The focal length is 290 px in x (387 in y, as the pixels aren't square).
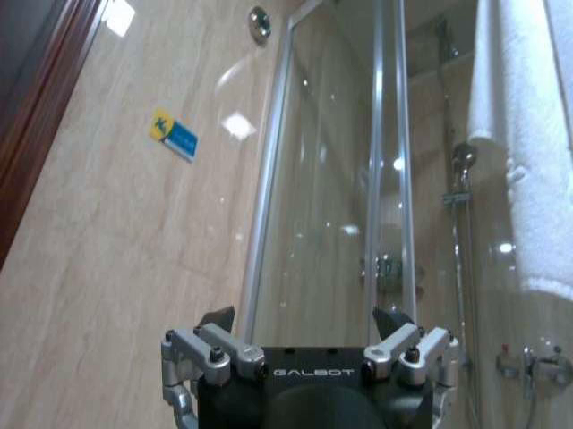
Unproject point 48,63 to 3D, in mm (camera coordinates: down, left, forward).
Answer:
(-222, 462, 562)

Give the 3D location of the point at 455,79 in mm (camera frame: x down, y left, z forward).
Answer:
(-512, -832, 1451)

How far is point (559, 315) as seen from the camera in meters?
0.966

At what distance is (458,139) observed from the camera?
4.479 ft

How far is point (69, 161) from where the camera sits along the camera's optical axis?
0.574 metres

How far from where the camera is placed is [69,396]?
1.710 ft

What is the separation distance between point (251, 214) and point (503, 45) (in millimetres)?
688

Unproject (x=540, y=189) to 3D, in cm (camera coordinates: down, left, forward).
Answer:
(-3.2, -41.0, 47.1)

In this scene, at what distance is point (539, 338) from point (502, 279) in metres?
0.181

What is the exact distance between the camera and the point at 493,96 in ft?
2.132

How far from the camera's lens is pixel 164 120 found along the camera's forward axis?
0.730 m

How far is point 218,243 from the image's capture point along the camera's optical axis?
0.794 meters

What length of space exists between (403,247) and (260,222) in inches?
17.15

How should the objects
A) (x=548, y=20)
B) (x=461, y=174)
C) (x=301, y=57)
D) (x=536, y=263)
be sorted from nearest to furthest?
1. (x=536, y=263)
2. (x=548, y=20)
3. (x=301, y=57)
4. (x=461, y=174)

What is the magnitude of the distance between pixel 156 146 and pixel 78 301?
0.999 feet

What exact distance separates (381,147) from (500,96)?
0.858 feet

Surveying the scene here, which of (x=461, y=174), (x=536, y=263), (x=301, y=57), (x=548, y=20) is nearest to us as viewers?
(x=536, y=263)

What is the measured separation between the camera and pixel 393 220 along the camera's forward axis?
617mm

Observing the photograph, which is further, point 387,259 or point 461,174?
point 461,174

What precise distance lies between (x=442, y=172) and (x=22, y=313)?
151.3cm

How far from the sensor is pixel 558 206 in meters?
0.451

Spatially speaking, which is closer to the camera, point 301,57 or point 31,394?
point 31,394
